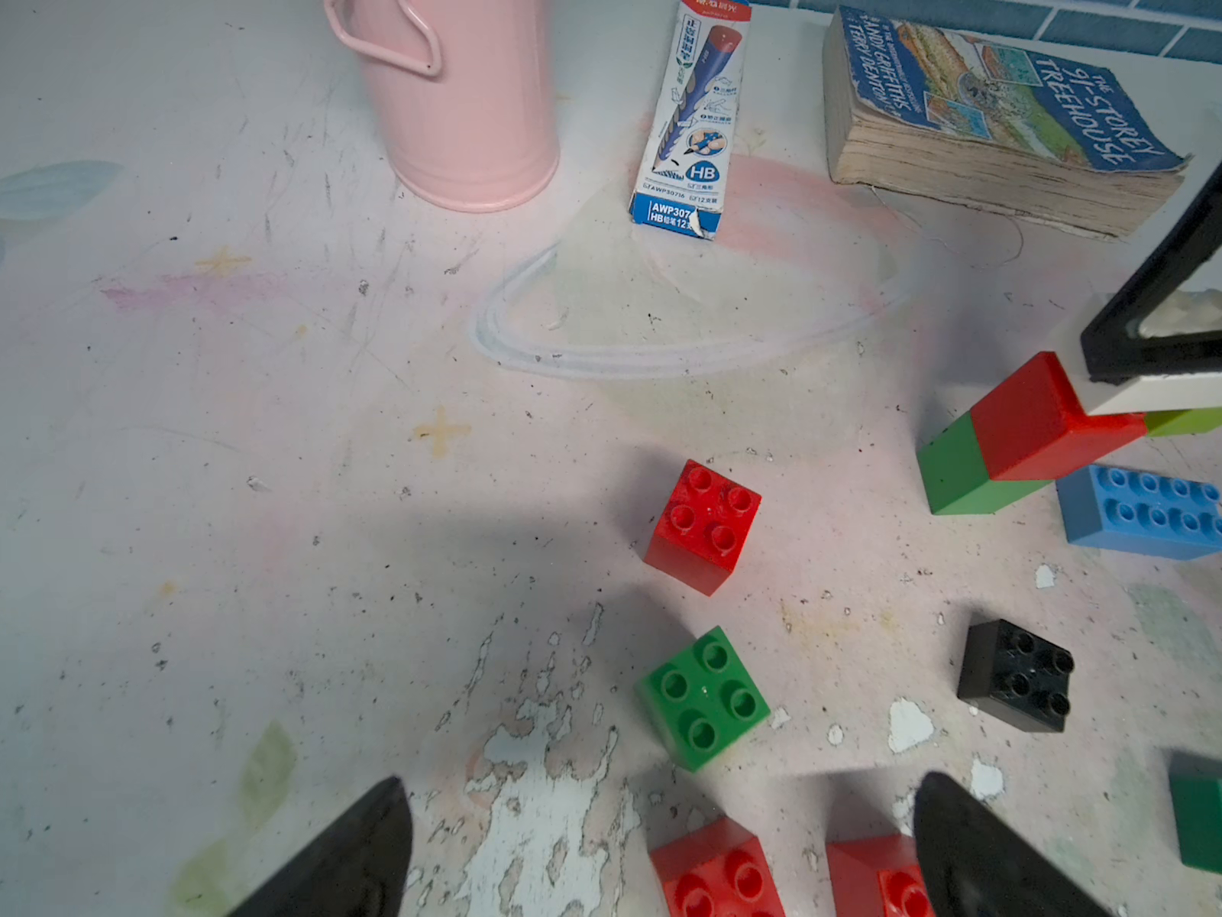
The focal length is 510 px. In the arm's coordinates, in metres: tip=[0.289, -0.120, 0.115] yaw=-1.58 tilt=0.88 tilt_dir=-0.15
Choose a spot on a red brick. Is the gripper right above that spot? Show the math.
Red brick: at (1047, 420)
Where the gripper would land: (616, 751)
Error right in the image ≈ 0.145 m
Error up in the image ≈ 0.101 m
Image right, in the arm's axes = (cos(yaw), sin(yaw)) = (cos(-1.58), sin(-1.58)) = (-0.009, -1.000)
Image up, in the arm's axes = (-sin(yaw), cos(yaw)) = (1.000, -0.009)
Move = error right × image right + error up × image up = 0.145 × (-0.009, -1.000) + 0.101 × (1.000, -0.009) = (0.100, -0.146) m
New position = tip + move = (0.289, -0.120) + (0.100, -0.146) = (0.389, -0.266) m
Distance to move = √(0.100² + (-0.146)²) = 0.177 m
Lined up (within 0.02 m)? 0.177 ≥ 0.02, so no
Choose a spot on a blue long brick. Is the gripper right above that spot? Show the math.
Blue long brick: at (1145, 512)
Where the gripper would land: (616, 751)
Error right in the image ≈ 0.235 m
Error up in the image ≈ 0.090 m
Image right, in the arm's axes = (cos(yaw), sin(yaw)) = (cos(-1.58), sin(-1.58)) = (-0.009, -1.000)
Image up, in the arm's axes = (-sin(yaw), cos(yaw)) = (1.000, -0.009)
Move = error right × image right + error up × image up = 0.235 × (-0.009, -1.000) + 0.090 × (1.000, -0.009) = (0.088, -0.236) m
New position = tip + move = (0.289, -0.120) + (0.088, -0.236) = (0.377, -0.356) m
Distance to move = √(0.088² + (-0.236)²) = 0.252 m
Lined up (within 0.02 m)? 0.252 ≥ 0.02, so no
